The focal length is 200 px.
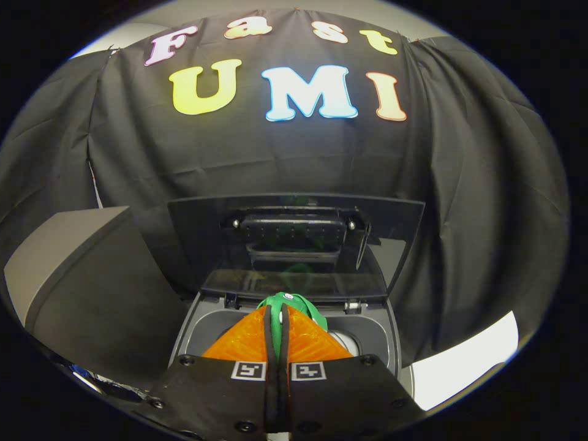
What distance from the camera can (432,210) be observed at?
70.8cm

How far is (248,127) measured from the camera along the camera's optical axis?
0.70 metres

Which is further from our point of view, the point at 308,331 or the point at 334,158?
the point at 334,158

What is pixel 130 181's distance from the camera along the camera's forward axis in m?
0.69

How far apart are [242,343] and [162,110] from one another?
0.99 m

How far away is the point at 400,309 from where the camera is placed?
0.86 m

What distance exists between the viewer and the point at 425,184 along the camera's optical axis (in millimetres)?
742

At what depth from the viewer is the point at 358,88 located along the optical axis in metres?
0.63

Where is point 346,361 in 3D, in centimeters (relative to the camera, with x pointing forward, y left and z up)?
(6.2, -2.4, -6.8)

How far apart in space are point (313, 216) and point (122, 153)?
0.95 metres

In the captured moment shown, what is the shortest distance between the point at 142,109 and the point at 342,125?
2.922 feet

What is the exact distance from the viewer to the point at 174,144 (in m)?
0.69

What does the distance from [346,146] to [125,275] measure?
835 mm

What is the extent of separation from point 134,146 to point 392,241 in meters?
1.03

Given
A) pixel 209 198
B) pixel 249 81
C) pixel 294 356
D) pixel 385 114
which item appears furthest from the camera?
pixel 385 114

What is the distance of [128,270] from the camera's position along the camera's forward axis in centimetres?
23.4

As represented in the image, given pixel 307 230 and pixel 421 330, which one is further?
pixel 421 330

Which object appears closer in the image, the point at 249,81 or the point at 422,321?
the point at 249,81

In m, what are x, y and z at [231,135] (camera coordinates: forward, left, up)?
(0.713, 0.245, 0.395)

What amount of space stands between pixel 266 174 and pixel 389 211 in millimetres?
620

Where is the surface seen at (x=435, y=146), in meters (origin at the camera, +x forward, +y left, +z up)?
(0.625, -0.593, 0.361)

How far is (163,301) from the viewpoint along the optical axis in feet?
1.03

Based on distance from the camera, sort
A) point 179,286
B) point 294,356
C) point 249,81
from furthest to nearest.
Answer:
point 179,286, point 249,81, point 294,356
